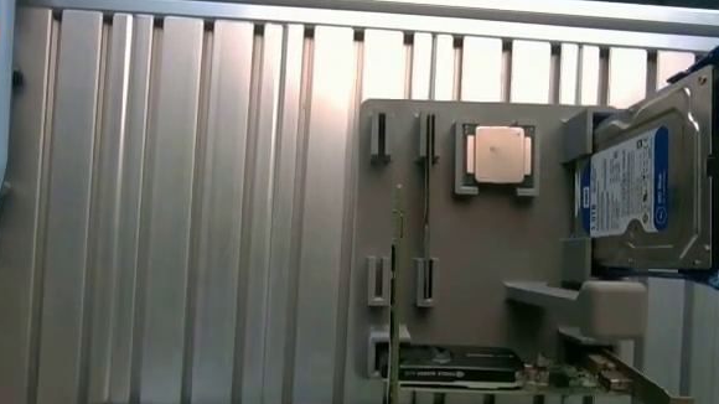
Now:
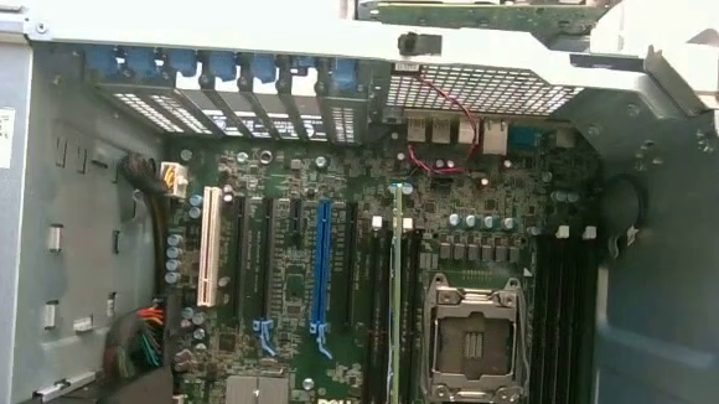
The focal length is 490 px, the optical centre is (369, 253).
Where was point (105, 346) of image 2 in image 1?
out of view
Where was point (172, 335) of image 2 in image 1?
out of view
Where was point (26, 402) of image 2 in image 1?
out of view
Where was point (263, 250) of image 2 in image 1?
out of view
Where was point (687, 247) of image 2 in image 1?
out of view
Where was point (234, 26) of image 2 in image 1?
out of view
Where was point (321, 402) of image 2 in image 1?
out of view
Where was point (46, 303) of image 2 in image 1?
out of view
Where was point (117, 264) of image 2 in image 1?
out of view
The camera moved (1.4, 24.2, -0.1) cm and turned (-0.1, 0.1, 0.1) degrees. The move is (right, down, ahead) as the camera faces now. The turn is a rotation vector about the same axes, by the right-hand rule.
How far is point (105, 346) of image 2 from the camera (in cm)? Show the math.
In image 1: out of view, so can't triangulate
Estimated depth ≈ 29.3 cm
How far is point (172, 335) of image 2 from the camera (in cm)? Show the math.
In image 1: out of view, so can't triangulate
Estimated depth ≈ 34.6 cm
